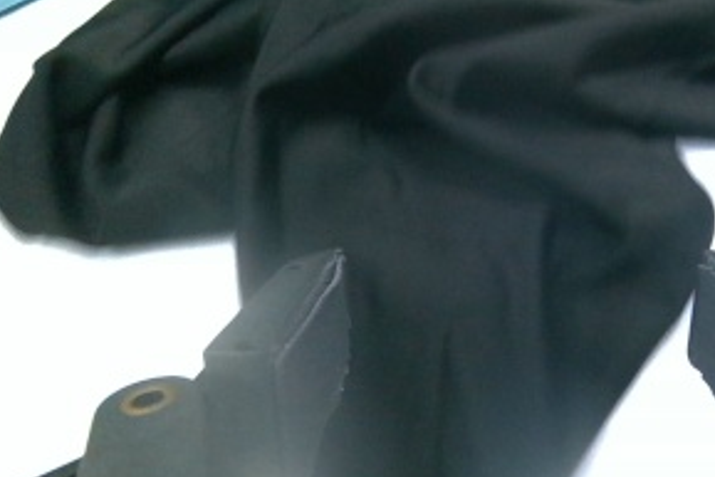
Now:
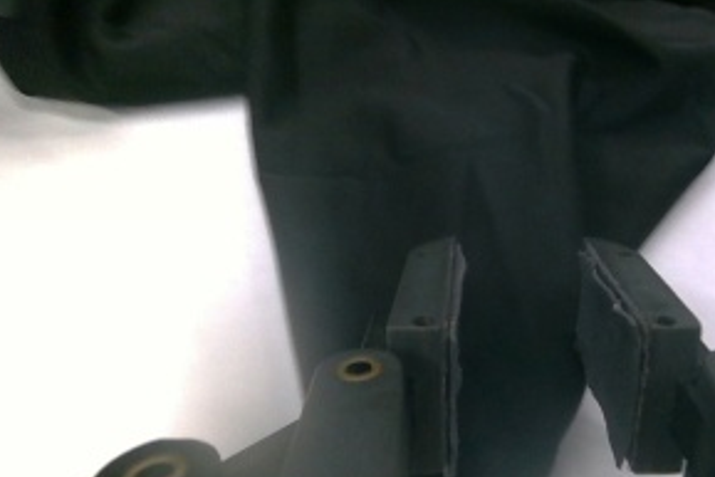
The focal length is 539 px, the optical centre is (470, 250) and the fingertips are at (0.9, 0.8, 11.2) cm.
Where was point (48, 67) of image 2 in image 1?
[42, 206]
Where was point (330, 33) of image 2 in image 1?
[314, 173]
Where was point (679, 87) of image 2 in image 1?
[645, 246]
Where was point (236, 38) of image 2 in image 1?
[224, 184]
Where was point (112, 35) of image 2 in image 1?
[106, 176]
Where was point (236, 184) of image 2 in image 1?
[220, 312]
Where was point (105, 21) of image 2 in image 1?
[98, 161]
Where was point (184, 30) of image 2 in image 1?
[172, 167]
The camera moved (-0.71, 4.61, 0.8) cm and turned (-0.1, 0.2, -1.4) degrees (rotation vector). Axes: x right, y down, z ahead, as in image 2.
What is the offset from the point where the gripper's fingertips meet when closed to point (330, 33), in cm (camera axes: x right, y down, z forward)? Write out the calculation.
Match in image 1: (314, 173)
Lens distortion: small
With the camera's turn undone = (314, 173) rotated by (0.1, -0.2, 1.4) degrees = (314, 168)
Shift in y = 168 - 33 = 135 px
Pixels from centre = 168 - 250 = -82 px
Depth = (focal length * move down - pixels from centre * move ahead) / shift = (539 * 4.61 - (-82) * 0.8) / 135 = (2484.79 - (-65.6)) / 135 = 2550.39 / 135 = 18.9 cm
Right of the camera = (x - centre x) * depth / focal length = (330 - 470) * 18.9 / 539 = -4.9 cm
Down from the camera = (y - centre y) * depth / focal length = (33 - 250) * 18.9 / 539 = -7.6 cm
Offset = (right, down, depth) - fingertips = (-4.9, -7.6, 18.9) - (0.9, 0.8, 11.2) = (-5.8, -8.4, 7.7) cm
Between the fingers? no
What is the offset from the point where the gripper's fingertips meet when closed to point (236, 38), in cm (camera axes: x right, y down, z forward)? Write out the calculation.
Match in image 1: (224, 184)
Lens distortion: small
With the camera's turn undone = (224, 184) rotated by (0.1, -0.2, 1.4) degrees = (223, 177)
Shift in y = 177 - 38 = 139 px
Pixels from centre = 177 - 250 = -73 px
Depth = (focal length * move down - pixels from centre * move ahead) / shift = (539 * 4.61 - (-73) * 0.8) / 139 = (2484.79 - (-58.4)) / 139 = 2543.19 / 139 = 18.3 cm
Right of the camera = (x - centre x) * depth / focal length = (236 - 470) * 18.3 / 539 = -7.9 cm
Down from the camera = (y - centre y) * depth / focal length = (38 - 250) * 18.3 / 539 = -7.2 cm
Offset = (right, down, depth) - fingertips = (-7.9, -7.2, 18.3) - (0.9, 0.8, 11.2) = (-8.8, -8.0, 7.1) cm
Between the fingers? no
